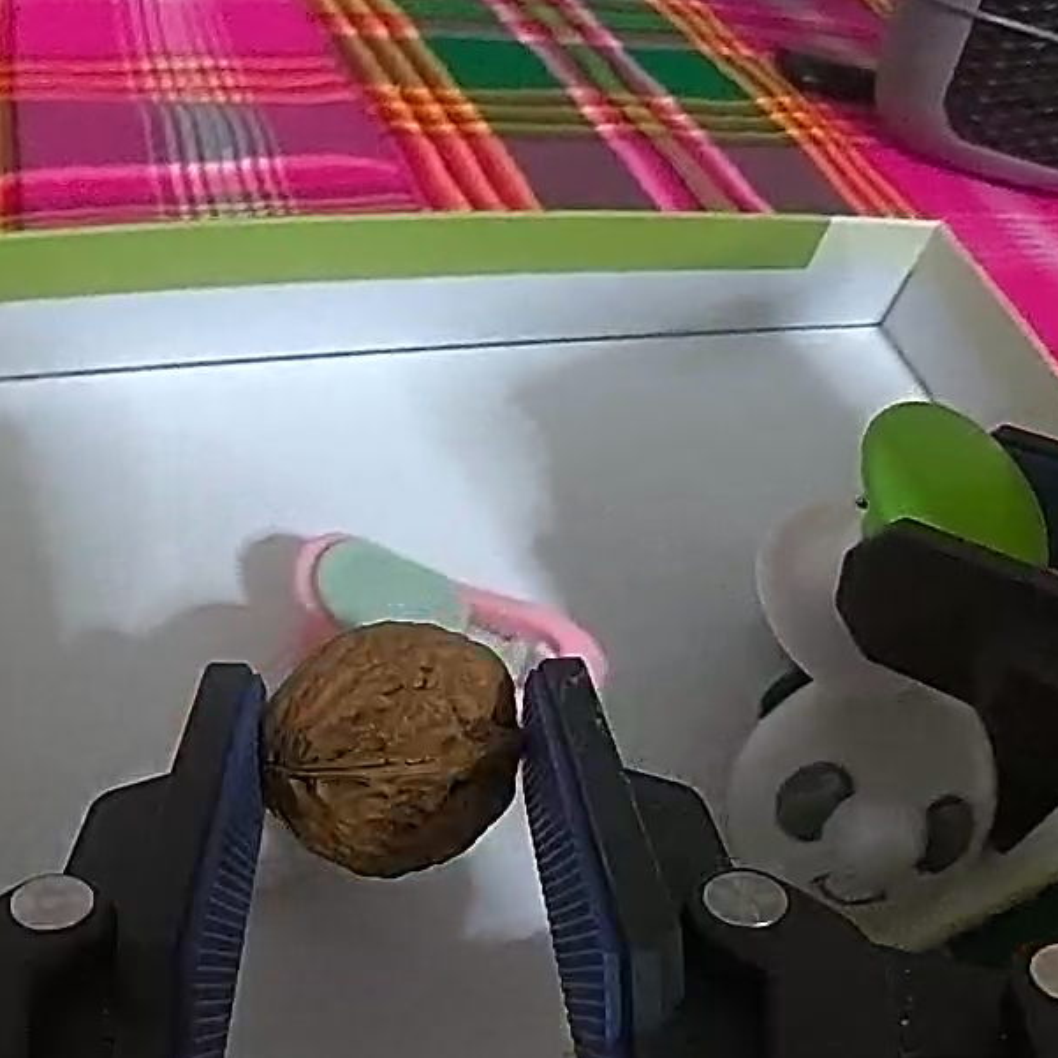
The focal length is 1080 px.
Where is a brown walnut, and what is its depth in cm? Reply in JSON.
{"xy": [388, 766], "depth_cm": 10.8}
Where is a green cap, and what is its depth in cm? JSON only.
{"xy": [947, 476], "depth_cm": 13.3}
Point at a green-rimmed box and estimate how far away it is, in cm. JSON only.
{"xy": [41, 490], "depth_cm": 18.5}
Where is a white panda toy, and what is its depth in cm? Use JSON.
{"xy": [868, 784], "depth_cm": 14.4}
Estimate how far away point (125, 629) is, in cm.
17.0
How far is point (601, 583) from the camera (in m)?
0.19
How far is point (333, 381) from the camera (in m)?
0.21
